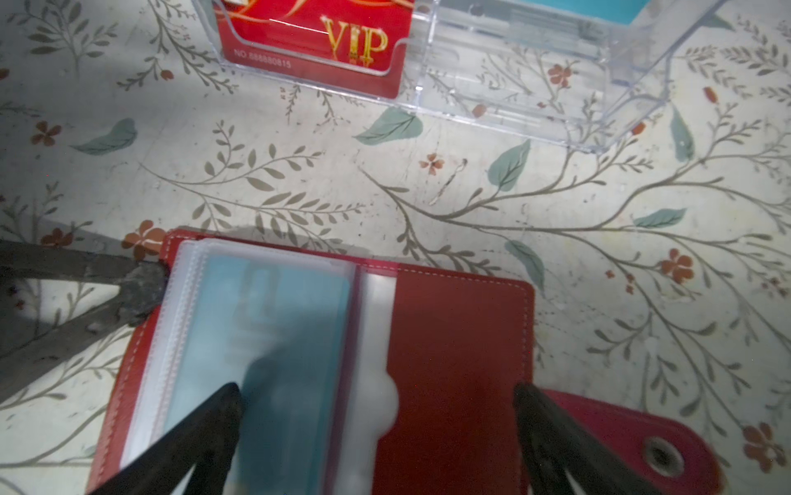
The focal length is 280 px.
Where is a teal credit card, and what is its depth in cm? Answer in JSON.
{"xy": [267, 327], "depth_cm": 10.2}
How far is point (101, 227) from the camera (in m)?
0.120
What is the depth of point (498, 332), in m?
0.112
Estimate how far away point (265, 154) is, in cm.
13.1
